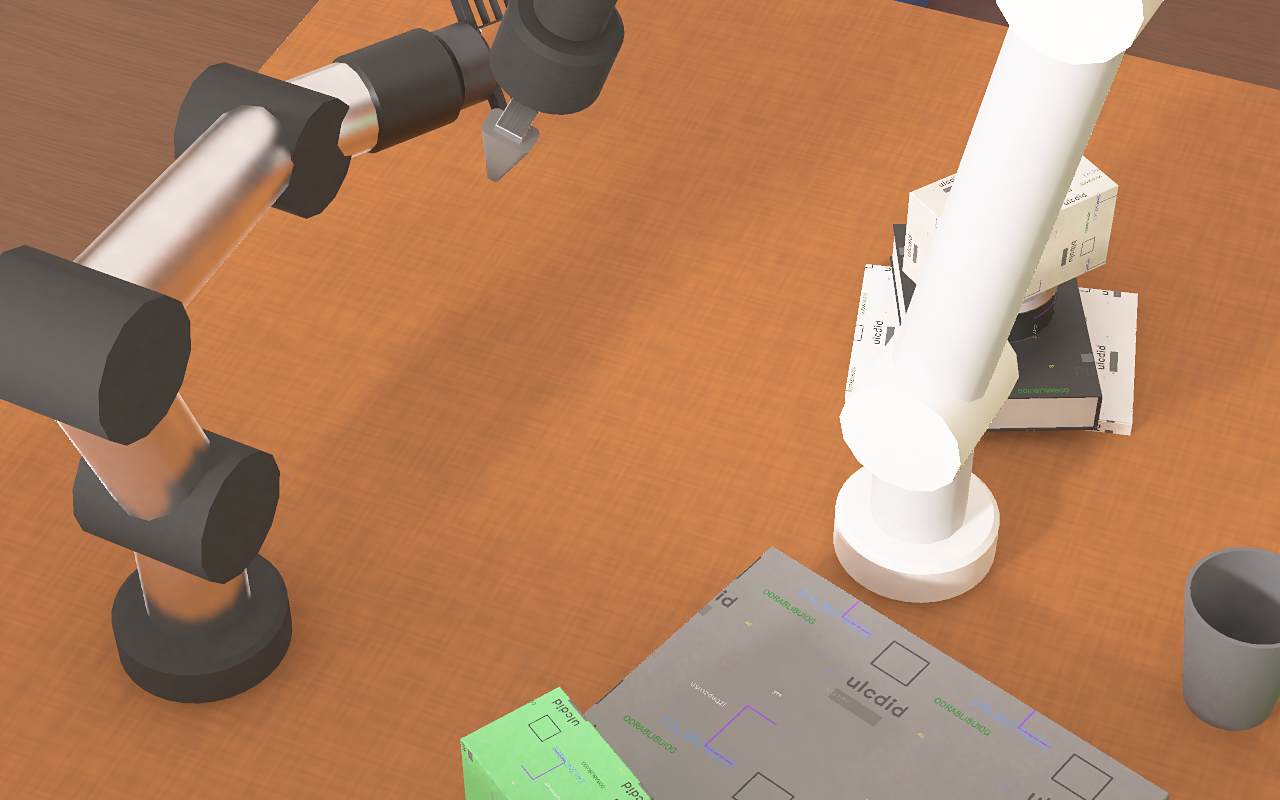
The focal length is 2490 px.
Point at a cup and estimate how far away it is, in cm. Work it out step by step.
Position in the image: (1240, 612)
Edges: (1230, 548), (1230, 730)
Size in the image = 730 - 548 = 182 px
Actual size ≈ 11.1 cm
Distance = focal length · actual size / size in the image = 2490 · 11.1 / 182 = 151.9 cm
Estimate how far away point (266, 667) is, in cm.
153.9
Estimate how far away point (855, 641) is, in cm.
149.5
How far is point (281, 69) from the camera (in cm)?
199.7
